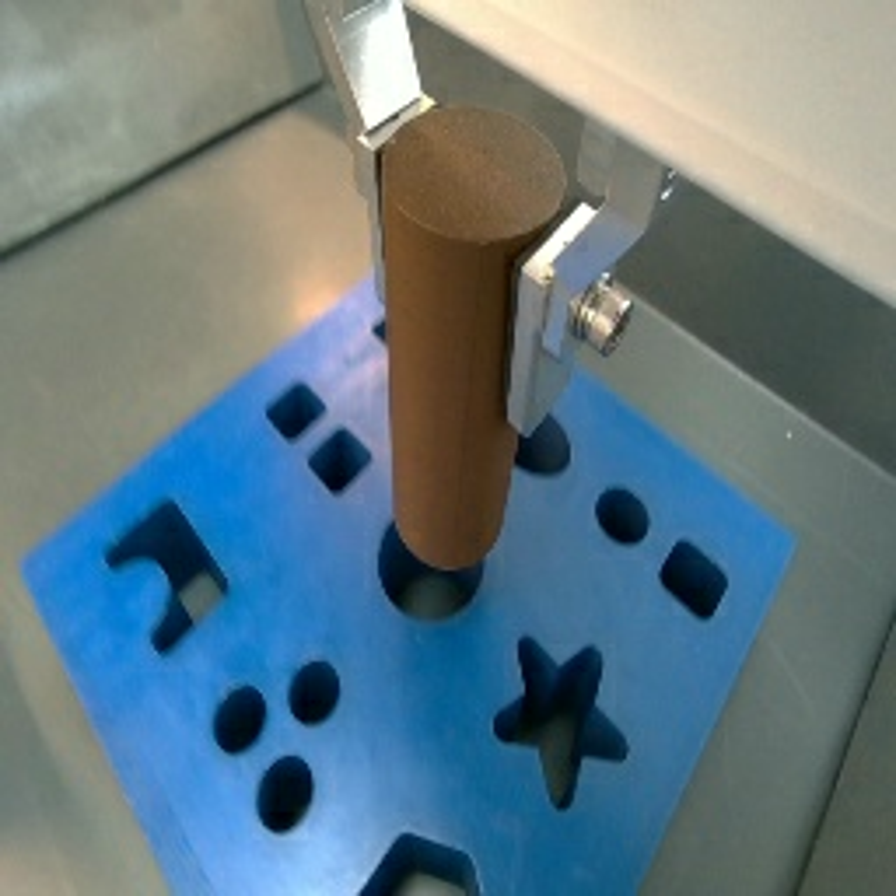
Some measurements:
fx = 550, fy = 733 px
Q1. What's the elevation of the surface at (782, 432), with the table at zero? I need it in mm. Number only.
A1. 0

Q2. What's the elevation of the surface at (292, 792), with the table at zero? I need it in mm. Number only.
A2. 31

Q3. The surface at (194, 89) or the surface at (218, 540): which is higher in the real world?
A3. surface at (218, 540)

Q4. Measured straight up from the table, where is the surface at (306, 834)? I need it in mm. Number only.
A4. 49

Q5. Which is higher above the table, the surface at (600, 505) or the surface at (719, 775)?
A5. surface at (600, 505)

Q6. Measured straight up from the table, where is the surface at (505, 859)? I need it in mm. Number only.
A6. 49

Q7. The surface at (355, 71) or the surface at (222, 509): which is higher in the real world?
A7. surface at (355, 71)

